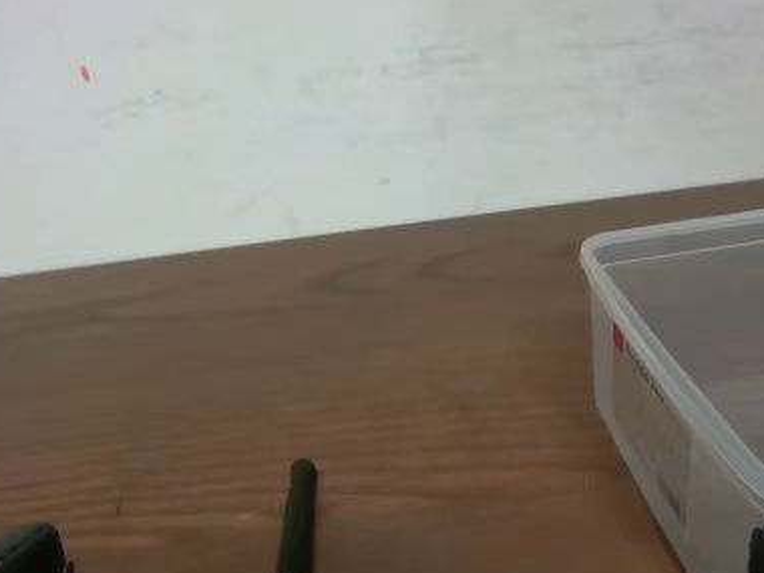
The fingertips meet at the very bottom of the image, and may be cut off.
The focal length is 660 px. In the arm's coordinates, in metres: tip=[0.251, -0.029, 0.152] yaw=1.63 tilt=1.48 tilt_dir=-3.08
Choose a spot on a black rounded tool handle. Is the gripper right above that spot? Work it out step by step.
Black rounded tool handle: pixel (298, 511)
Where the gripper would land: below the picture
Error right in the picture ≈ -0.074 m
Error up in the picture ≈ 0.156 m
Picture right, in the arm's axes = (cos(yaw), sin(yaw)) = (cos(1.63), sin(1.63)) = (-0.059, 0.998)
Picture up, in the arm's axes = (-sin(yaw), cos(yaw)) = (-0.998, -0.059)
Move = error right × picture right + error up × picture up = -0.074 × (-0.059, 0.998) + 0.156 × (-0.998, -0.059) = (-0.151, -0.083) m
Goal = tip + move = (0.251, -0.029) + (-0.151, -0.083) = (0.100, -0.112) m
Distance to move = √((-0.151)² + (-0.083)²) = 0.172 m
Lined up (within 0.02 m)? 0.172 ≥ 0.02, so no
